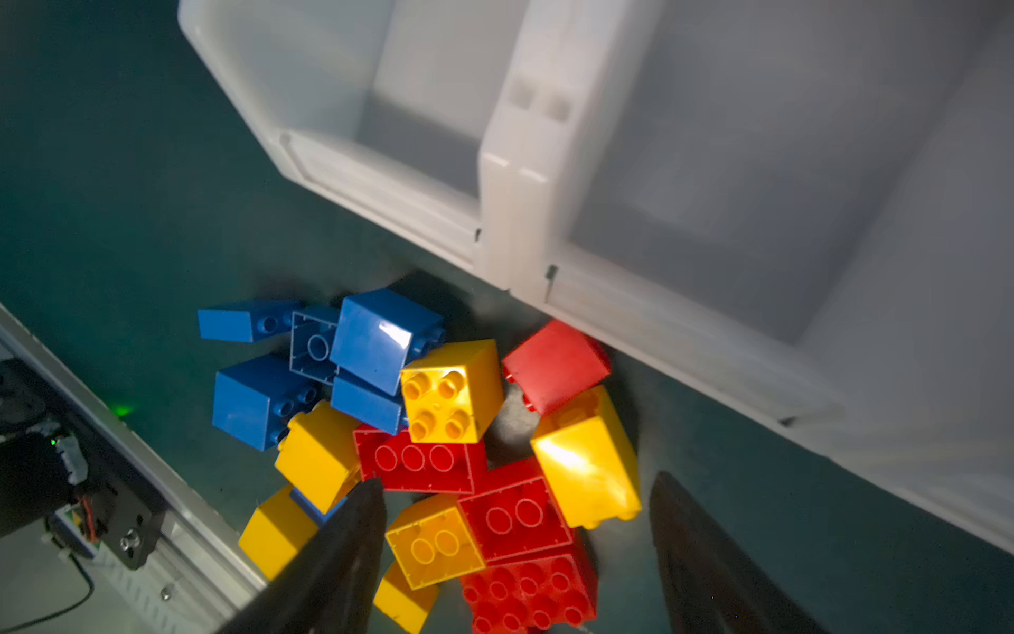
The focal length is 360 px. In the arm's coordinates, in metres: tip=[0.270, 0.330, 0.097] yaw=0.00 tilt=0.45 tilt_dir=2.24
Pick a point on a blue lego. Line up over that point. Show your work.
Blue lego: at (258, 392)
Where the gripper would land: (550, 394)
Gap right in the picture ≈ -0.157 m
Gap up in the picture ≈ -0.010 m
Picture right, in the arm's axes = (cos(yaw), sin(yaw)) = (cos(0.00), sin(0.00)) = (1.000, 0.000)
Picture up, in the arm's axes = (-sin(yaw), cos(yaw)) = (0.000, 1.000)
Move = gap right * picture right + gap up * picture up = -0.157 * (1.000, 0.000) + (-0.010) * (0.000, 1.000) = (-0.157, -0.010) m
Target = tip + move = (0.270, 0.330) + (-0.157, -0.010) = (0.113, 0.320) m
Distance to move = sqrt((-0.157)^2 + (-0.010)^2) = 0.157 m
Lined up already (within 0.02 m)? 0.157 >= 0.02, so no
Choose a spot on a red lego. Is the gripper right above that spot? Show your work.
Red lego: at (557, 364)
Where the gripper would land: (550, 394)
Gap right in the picture ≈ 0.003 m
Gap up in the picture ≈ 0.014 m
Picture right, in the arm's axes = (cos(yaw), sin(yaw)) = (cos(0.00), sin(0.00)) = (1.000, 0.000)
Picture up, in the arm's axes = (-sin(yaw), cos(yaw)) = (0.000, 1.000)
Move = gap right * picture right + gap up * picture up = 0.003 * (1.000, 0.000) + 0.014 * (0.000, 1.000) = (0.003, 0.014) m
Target = tip + move = (0.270, 0.330) + (0.003, 0.014) = (0.273, 0.344) m
Distance to move = sqrt(0.003^2 + 0.014^2) = 0.014 m
Lined up (within 0.02 m)? 0.014 < 0.02, so yes
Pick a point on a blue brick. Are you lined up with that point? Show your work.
Blue brick: at (315, 322)
Where the gripper would land: (550, 394)
Gap right in the picture ≈ -0.133 m
Gap up in the picture ≈ 0.025 m
Picture right, in the arm's axes = (cos(yaw), sin(yaw)) = (cos(0.00), sin(0.00)) = (1.000, 0.000)
Picture up, in the arm's axes = (-sin(yaw), cos(yaw)) = (0.000, 1.000)
Move = gap right * picture right + gap up * picture up = -0.133 * (1.000, 0.000) + 0.025 * (0.000, 1.000) = (-0.133, 0.025) m
Target = tip + move = (0.270, 0.330) + (-0.133, 0.025) = (0.137, 0.355) m
Distance to move = sqrt((-0.133)^2 + 0.025^2) = 0.135 m
Lined up (within 0.02 m)? 0.135 >= 0.02, so no
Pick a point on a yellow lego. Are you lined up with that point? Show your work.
Yellow lego: at (452, 388)
Where the gripper would land: (550, 394)
Gap right in the picture ≈ -0.038 m
Gap up in the picture ≈ 0.007 m
Picture right, in the arm's axes = (cos(yaw), sin(yaw)) = (cos(0.00), sin(0.00)) = (1.000, 0.000)
Picture up, in the arm's axes = (-sin(yaw), cos(yaw)) = (0.000, 1.000)
Move = gap right * picture right + gap up * picture up = -0.038 * (1.000, 0.000) + 0.007 * (0.000, 1.000) = (-0.038, 0.007) m
Target = tip + move = (0.270, 0.330) + (-0.038, 0.007) = (0.232, 0.337) m
Distance to move = sqrt((-0.038)^2 + 0.007^2) = 0.039 m
Lined up (within 0.02 m)? 0.039 >= 0.02, so no
